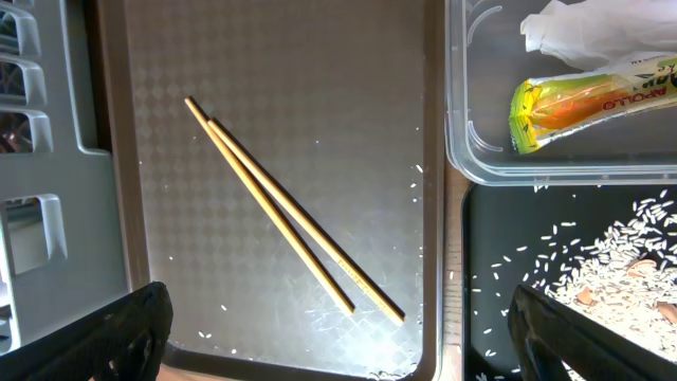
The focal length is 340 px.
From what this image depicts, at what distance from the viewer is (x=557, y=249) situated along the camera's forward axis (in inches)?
9.78

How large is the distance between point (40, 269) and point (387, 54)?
341 millimetres

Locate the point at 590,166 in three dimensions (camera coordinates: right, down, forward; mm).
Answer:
(161, -14, 214)

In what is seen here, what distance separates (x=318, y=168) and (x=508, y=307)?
18.5 cm

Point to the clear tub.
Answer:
(459, 126)

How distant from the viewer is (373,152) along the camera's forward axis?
10.83 inches

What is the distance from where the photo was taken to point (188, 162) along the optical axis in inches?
12.67

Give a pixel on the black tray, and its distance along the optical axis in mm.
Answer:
[497,233], 258 mm

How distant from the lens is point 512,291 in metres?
0.261

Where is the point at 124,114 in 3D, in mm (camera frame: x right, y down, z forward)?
(-207, -73, 334)

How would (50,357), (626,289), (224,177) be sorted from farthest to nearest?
(224,177) > (626,289) > (50,357)

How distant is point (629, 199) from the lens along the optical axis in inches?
9.16

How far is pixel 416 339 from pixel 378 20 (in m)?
0.257

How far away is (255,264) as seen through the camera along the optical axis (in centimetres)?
31.7

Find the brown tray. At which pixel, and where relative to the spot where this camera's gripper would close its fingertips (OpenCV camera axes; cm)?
(159, 159), offset (-17.0, -6.4, 23.5)

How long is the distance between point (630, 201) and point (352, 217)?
0.196 meters

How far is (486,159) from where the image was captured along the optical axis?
24.8 cm

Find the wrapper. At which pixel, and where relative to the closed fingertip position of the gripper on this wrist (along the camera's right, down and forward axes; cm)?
(592, 106), offset (16.2, -8.7, 11.8)

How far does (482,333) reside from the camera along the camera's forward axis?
27.1cm

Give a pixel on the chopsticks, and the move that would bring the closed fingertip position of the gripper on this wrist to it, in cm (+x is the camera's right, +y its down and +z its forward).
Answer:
(286, 229), offset (-4.3, 0.1, 20.8)

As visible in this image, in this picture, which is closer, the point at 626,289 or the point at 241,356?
the point at 626,289

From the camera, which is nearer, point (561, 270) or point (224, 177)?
point (561, 270)
